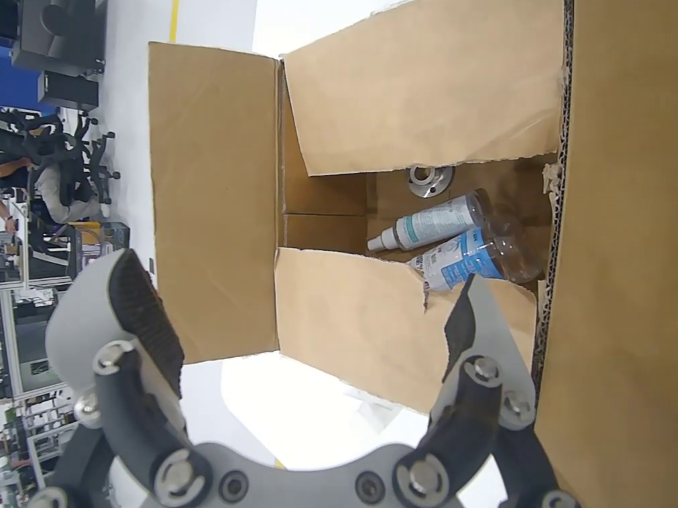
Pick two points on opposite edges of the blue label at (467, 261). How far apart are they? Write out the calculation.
Physical size ≈ 4.4 cm
Edge pixels: (442, 273), (487, 253)
Apparent size = √((487 − 442)² + (273 − 253)²) = 49 px
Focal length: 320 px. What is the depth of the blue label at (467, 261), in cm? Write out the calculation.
Depth = focal length × physical size ÷ apparent size = 320 × 4.4 ÷ 49 = 28.7 cm
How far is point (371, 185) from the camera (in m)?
0.410
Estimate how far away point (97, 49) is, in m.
2.843
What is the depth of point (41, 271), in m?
2.674
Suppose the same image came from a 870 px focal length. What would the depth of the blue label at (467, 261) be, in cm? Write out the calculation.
Depth = focal length × physical size ÷ apparent size = 870 × 4.4 ÷ 49 = 78.1 cm
